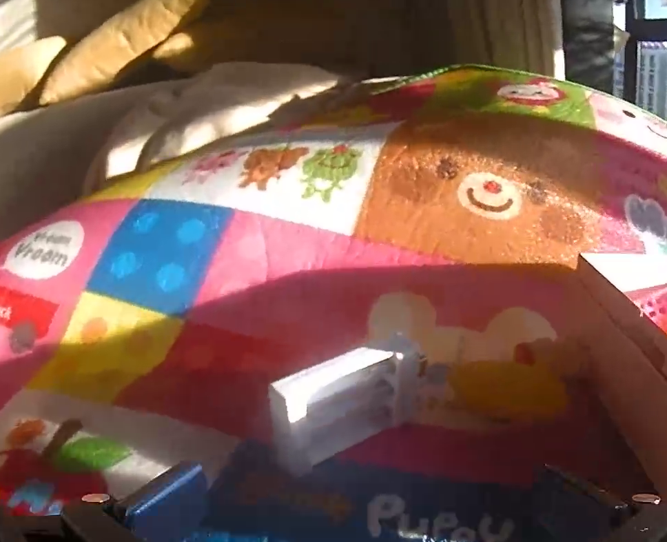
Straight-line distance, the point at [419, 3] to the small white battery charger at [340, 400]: 98.9 centimeters.
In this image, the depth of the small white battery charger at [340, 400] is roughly 23.5 centimeters.
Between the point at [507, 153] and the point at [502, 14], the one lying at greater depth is the point at [502, 14].
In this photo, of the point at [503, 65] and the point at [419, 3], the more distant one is the point at [419, 3].
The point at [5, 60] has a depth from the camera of 96.0 centimeters.
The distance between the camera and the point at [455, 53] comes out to 96.4 centimeters.
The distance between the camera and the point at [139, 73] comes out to 95.8 centimeters.
